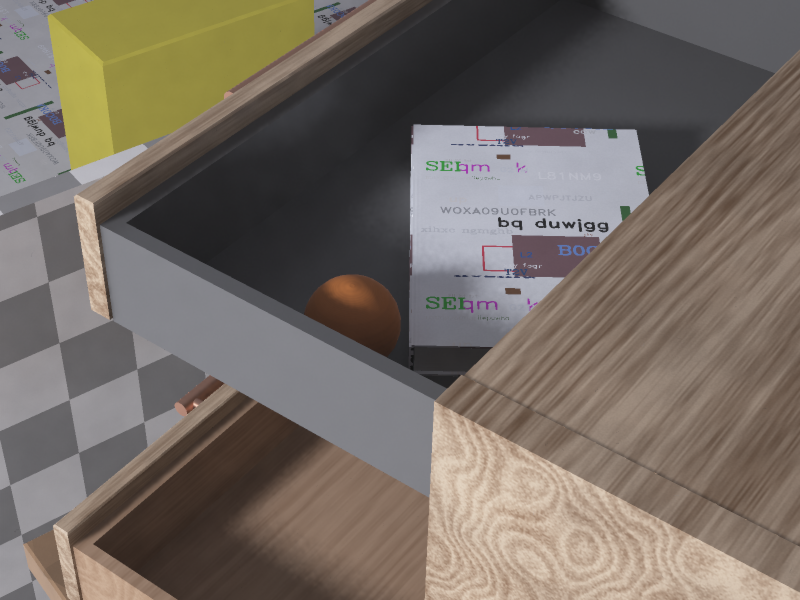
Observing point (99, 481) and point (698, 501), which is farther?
point (99, 481)

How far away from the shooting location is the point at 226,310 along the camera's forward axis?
61.7 cm

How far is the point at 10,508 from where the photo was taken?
1.17 meters

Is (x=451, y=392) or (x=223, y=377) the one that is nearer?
(x=451, y=392)

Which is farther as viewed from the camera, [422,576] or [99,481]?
[99,481]

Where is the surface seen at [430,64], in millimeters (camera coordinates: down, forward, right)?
(-129, 808, 17)

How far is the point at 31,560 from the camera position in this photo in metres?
1.04

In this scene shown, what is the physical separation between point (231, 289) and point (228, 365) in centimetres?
4.4

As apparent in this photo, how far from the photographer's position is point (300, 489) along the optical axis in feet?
3.10

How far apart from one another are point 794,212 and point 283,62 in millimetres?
262

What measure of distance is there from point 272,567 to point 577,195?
0.32 metres

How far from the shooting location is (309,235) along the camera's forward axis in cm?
72.5

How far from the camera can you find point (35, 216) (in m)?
1.03

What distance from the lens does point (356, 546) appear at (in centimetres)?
91.1

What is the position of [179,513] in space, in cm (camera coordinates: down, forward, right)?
(13.2, 90.6, -13.6)

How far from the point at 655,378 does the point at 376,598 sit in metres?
0.40

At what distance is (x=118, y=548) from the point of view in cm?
86.5
